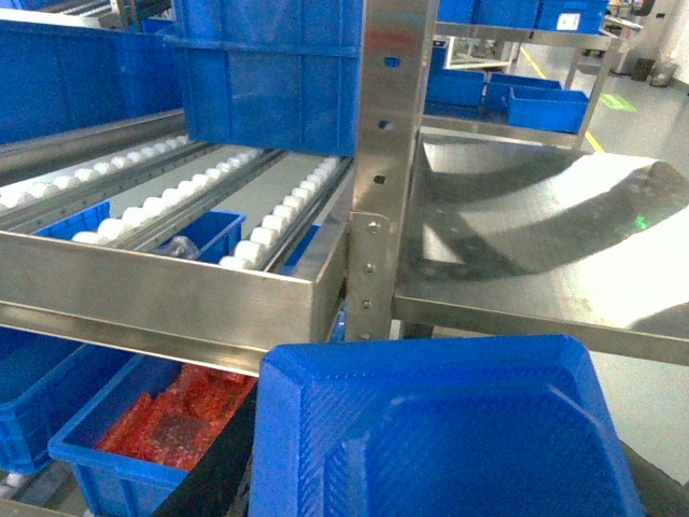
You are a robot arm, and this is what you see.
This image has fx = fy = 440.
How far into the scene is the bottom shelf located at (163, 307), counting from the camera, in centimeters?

33.5 cm

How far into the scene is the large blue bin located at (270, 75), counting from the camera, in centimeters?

69.9 cm

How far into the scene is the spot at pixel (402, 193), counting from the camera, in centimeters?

39.8 cm

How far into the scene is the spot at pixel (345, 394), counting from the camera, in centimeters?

7.4 cm

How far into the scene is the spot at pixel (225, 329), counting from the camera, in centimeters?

33.4 cm

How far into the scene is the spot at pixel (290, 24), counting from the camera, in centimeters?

66.1 cm

